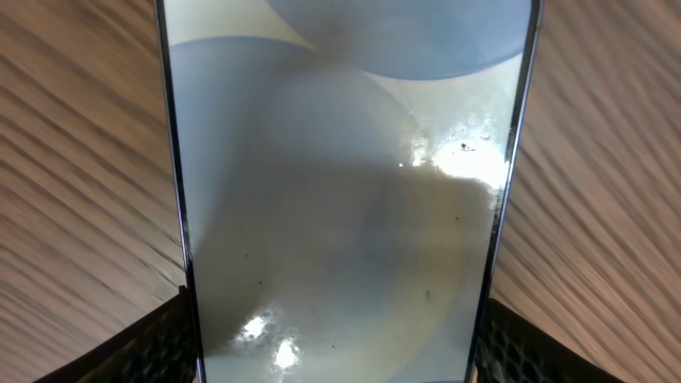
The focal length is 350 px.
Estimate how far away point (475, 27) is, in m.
0.07
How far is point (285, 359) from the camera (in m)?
0.09
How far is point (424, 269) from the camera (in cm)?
8.2
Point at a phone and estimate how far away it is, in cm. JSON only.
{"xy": [346, 100], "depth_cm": 7.2}
